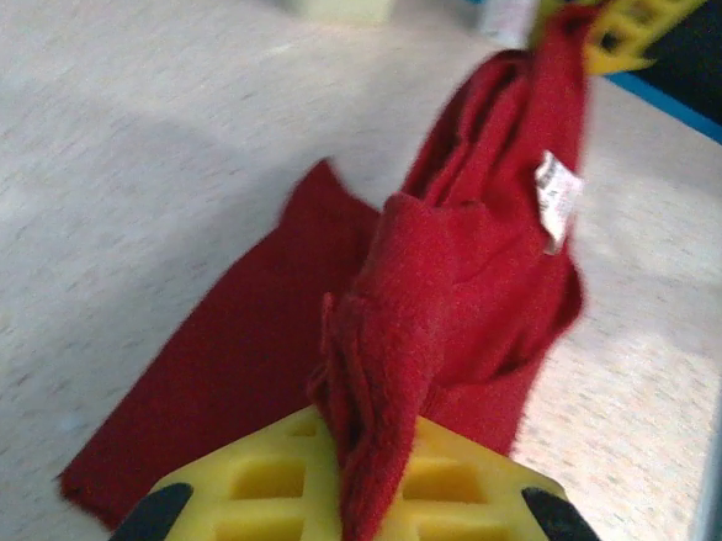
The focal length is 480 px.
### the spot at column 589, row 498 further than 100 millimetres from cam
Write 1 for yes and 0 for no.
1

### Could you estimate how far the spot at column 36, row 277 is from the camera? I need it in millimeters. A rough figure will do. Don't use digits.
Two hundred sixty millimetres

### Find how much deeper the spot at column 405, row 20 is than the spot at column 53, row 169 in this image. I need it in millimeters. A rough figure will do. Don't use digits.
Two hundred forty-four millimetres

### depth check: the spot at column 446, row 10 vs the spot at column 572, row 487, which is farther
The spot at column 446, row 10

